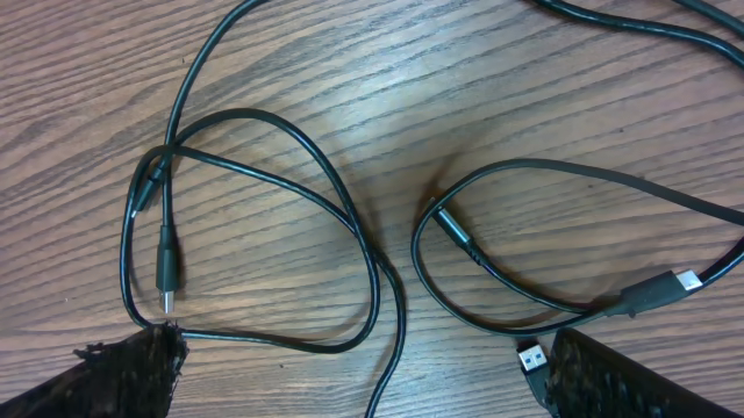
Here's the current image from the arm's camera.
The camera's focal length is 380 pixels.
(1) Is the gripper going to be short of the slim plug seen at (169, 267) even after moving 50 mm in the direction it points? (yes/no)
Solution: Yes.
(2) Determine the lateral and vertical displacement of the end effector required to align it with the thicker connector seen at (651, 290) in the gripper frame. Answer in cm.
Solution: Right 13.1 cm, down 3.6 cm.
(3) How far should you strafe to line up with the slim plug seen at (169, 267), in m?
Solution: Left 0.112 m.
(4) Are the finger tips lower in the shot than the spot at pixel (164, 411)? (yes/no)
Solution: No.
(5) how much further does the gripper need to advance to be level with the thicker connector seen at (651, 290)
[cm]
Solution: 7.0 cm.
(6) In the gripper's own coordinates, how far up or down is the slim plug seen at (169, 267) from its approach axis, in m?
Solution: Down 0.047 m.
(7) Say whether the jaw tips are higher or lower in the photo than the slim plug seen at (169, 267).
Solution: Lower.
